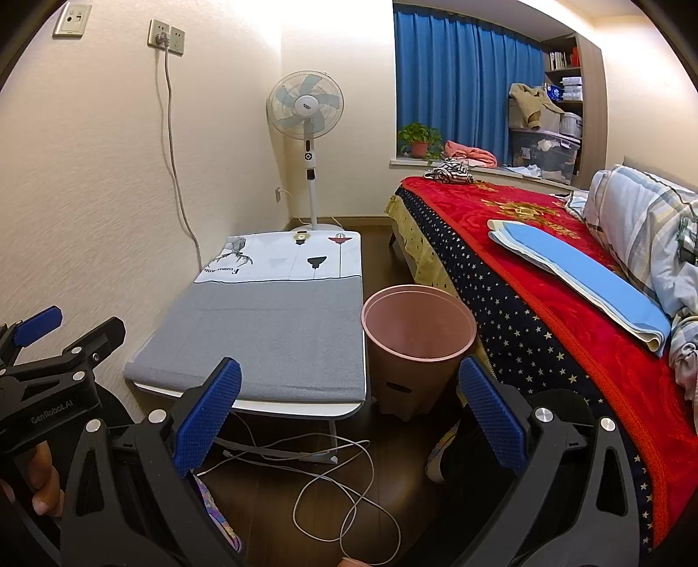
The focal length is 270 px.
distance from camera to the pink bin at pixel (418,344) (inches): 27.7
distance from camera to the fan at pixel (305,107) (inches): 47.9
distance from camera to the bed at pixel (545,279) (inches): 15.3
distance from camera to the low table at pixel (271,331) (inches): 20.0
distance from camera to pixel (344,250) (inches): 31.6
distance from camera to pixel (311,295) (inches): 24.1
